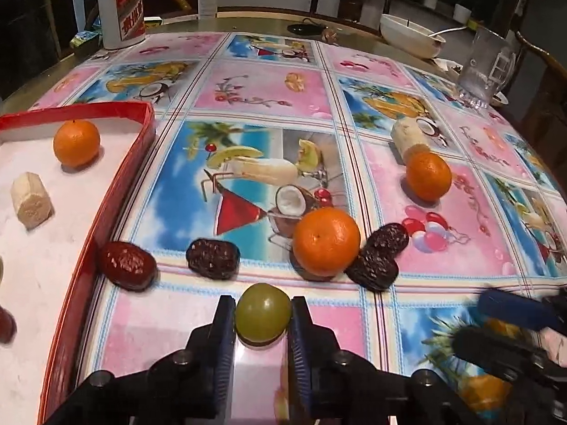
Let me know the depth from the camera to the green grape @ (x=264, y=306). 11 centimeters
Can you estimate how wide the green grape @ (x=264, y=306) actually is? 2 centimeters
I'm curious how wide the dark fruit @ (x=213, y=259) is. 3 centimeters
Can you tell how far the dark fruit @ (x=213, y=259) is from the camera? 13 centimeters
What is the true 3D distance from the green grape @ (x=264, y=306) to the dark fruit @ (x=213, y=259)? 4 centimeters
